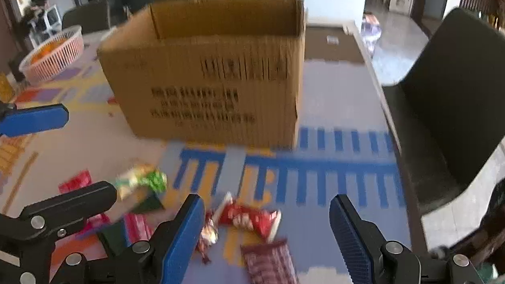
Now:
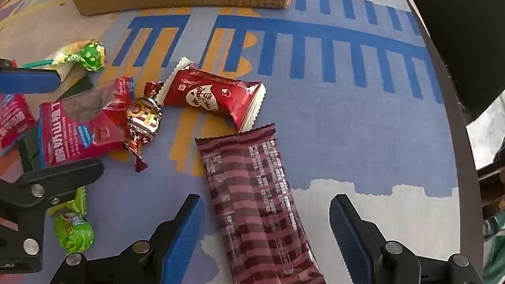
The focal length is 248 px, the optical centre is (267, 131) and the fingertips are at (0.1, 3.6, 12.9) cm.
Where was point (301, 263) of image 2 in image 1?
out of view
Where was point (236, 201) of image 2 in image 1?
[266, 281]
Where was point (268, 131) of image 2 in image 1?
[283, 240]
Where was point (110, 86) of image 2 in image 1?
[175, 205]
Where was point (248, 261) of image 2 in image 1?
out of view
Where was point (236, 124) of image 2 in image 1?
[264, 237]
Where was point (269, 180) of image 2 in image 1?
[284, 269]
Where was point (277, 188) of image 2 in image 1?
[289, 273]
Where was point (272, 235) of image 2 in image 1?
out of view
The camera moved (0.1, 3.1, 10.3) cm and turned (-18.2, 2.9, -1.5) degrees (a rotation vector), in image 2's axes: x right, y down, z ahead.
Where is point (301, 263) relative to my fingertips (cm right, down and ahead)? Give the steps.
In image 1: out of view, so can't triangulate
Estimated depth ≈ 11.0 cm
Right of the camera ≈ 1.7 cm
Down from the camera ≈ 6.5 cm
Offset = (right, down, depth) − fingertips = (1.7, 6.5, 11.0) − (0.1, 3.6, 12.9) = (1.6, 2.9, -1.9) cm
Would the fingertips close on that exact spot? no
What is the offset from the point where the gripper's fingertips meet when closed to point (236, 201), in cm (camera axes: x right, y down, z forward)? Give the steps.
In image 1: (266, 281)
Lens distortion: noticeable, but triangulation still works here
Corrected for the turn = (266, 281) rotated by (18.2, -2.9, 1.5) degrees = (252, 188)
Disparity in x = 252 − 236 = 16 px
Pixels from centre = 252 − 267 = -15 px
Depth = (focal length × move right − pixels from centre × move ahead) / disparity = (248 × 0.1 − (-15) × 10.3) / 16 = (24.8 − (-154.5)) / 16 = 179.3 / 16 = 11.2 cm
Right of the camera = (x − centre x) × depth / focal length = (236 − 267) × 11.2 / 248 = -1.4 cm
Down from the camera = (y − centre y) × depth / focal length = (201 − 131) × 11.2 / 248 = 3.2 cm
Offset = (right, down, depth) − fingertips = (-1.4, 3.2, 11.2) − (0.1, 3.6, 12.9) = (-1.5, -0.4, -1.7) cm
Would the fingertips close on that exact spot? yes
